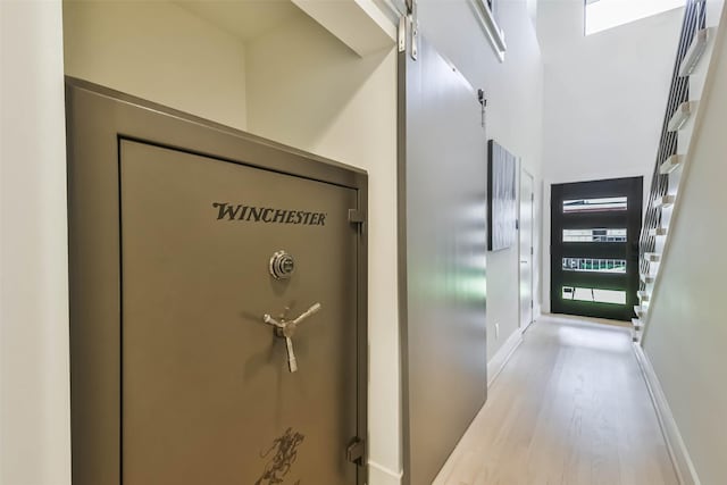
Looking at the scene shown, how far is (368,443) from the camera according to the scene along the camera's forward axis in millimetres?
1461

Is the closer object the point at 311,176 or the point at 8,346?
the point at 8,346

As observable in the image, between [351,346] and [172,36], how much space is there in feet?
6.18

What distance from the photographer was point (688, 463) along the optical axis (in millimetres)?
1441

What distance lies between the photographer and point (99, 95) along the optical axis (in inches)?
25.5

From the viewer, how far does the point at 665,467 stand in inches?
63.4

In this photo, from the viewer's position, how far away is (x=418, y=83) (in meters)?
1.40

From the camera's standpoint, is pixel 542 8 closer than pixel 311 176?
No

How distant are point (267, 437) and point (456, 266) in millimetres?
1231

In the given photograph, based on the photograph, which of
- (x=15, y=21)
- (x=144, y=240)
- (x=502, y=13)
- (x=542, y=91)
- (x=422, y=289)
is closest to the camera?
(x=15, y=21)

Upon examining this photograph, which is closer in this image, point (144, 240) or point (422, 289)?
point (144, 240)

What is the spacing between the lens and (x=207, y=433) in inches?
34.2

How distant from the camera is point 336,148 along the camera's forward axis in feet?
5.00

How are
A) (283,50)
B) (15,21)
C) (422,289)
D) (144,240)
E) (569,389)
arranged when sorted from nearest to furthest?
(15,21) → (144,240) → (422,289) → (283,50) → (569,389)

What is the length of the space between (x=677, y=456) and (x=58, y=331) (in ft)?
8.32

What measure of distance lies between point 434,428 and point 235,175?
150 cm

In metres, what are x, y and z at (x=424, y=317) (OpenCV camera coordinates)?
(0.28, 0.35, 1.45)

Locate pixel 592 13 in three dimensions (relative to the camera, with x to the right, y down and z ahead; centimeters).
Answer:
(369, -370, 506)

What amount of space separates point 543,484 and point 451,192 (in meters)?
1.51

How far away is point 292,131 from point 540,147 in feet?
15.3

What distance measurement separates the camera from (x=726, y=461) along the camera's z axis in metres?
1.10

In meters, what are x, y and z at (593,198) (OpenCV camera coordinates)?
(3.46, -0.67, 4.72)

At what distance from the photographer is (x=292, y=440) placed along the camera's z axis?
1127 mm
